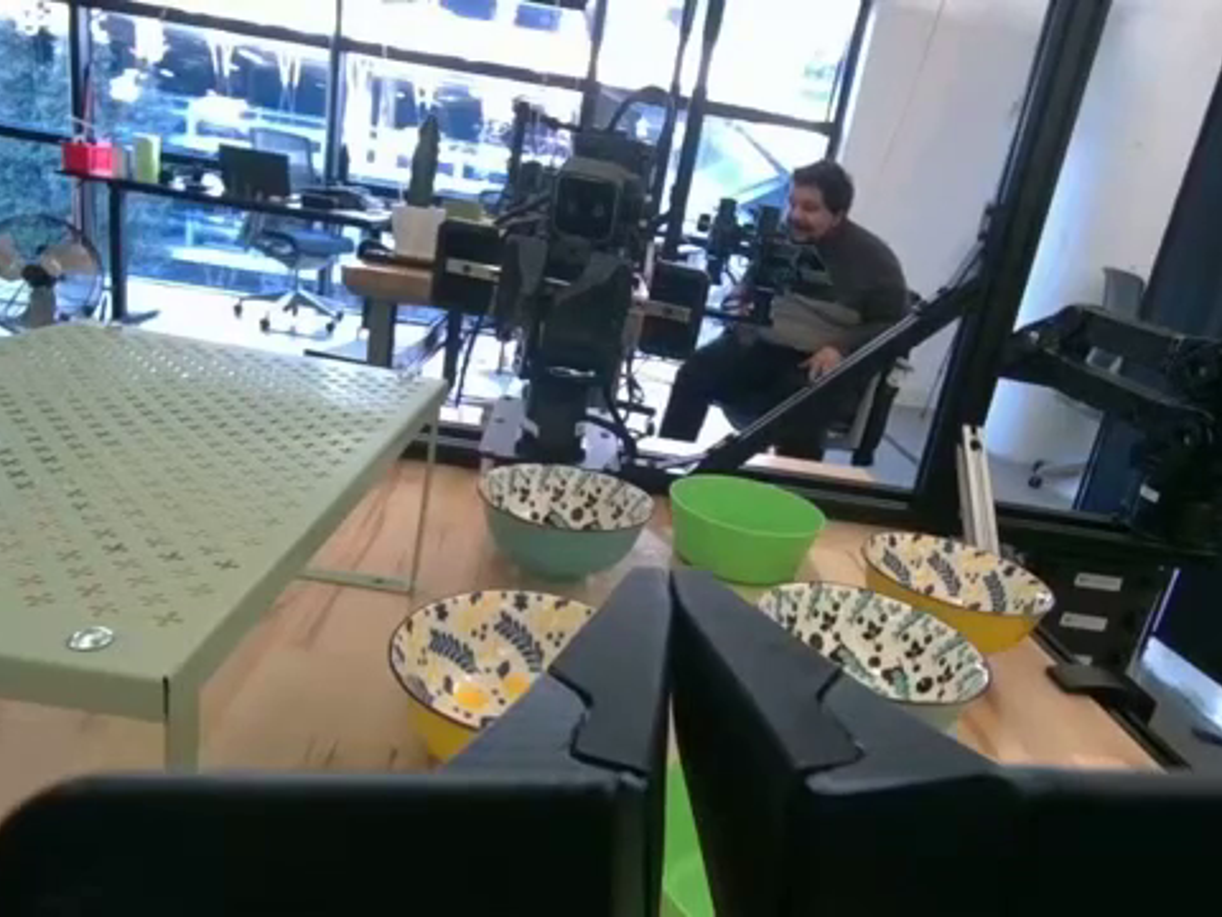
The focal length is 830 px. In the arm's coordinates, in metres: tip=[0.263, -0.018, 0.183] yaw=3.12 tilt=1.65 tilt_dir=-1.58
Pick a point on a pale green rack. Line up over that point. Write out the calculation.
Pale green rack: at (67, 487)
Spot straight below the gripper: below the picture
Error right in the picture ≈ -0.178 m
Error up in the picture ≈ 0.153 m
Picture right, in the arm's axes = (cos(yaw), sin(yaw)) = (cos(3.12), sin(3.12)) = (-1.000, 0.022)
Picture up, in the arm's axes = (-sin(yaw), cos(yaw)) = (-0.022, -1.000)
Move = error right × picture right + error up × picture up = -0.178 × (-1.000, 0.022) + 0.153 × (-0.022, -1.000) = (0.175, -0.157) m
Target = tip + move = (0.263, -0.018) + (0.175, -0.157) = (0.438, -0.175) m
Distance to move = √(0.175² + (-0.157)²) = 0.235 m
Lined up before moving (within 0.02 m)? 0.235 ≥ 0.02, so no
